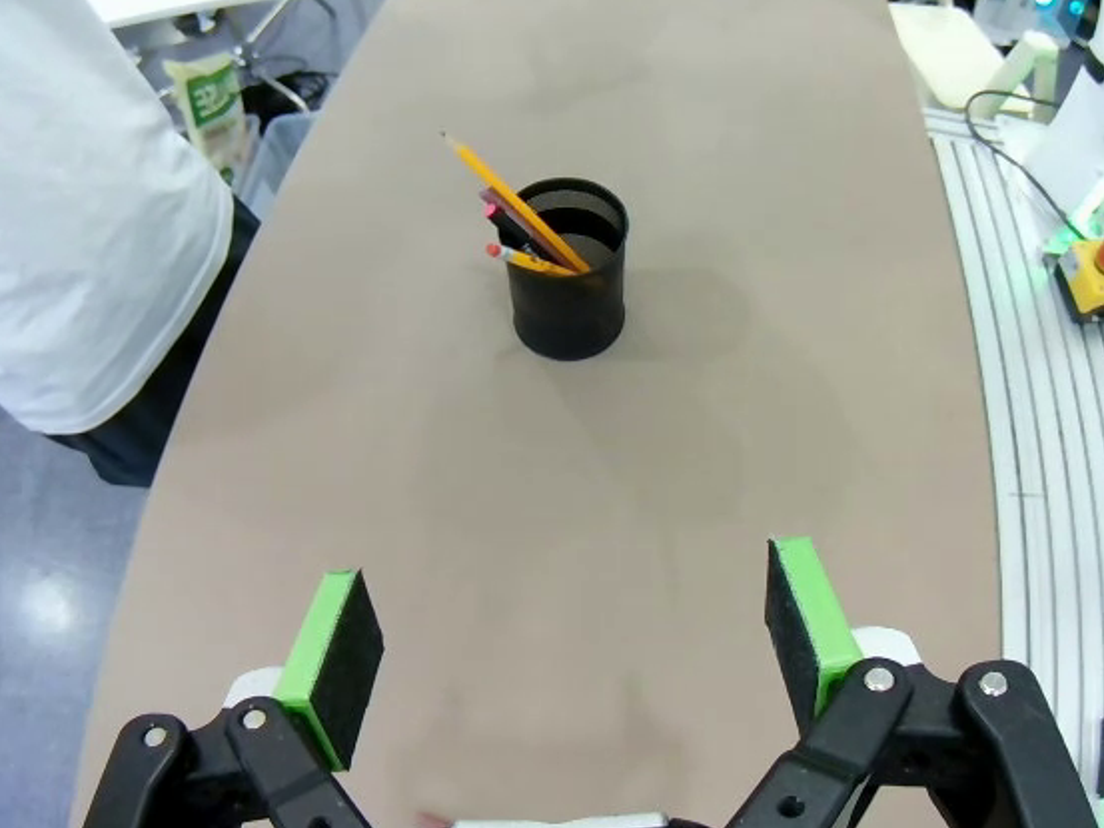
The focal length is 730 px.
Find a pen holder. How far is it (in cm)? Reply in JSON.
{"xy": [567, 318], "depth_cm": 47.4}
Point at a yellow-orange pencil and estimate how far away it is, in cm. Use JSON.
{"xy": [559, 272], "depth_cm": 43.4}
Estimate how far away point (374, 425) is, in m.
0.498
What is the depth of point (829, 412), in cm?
48.5
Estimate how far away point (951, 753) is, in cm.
8.5
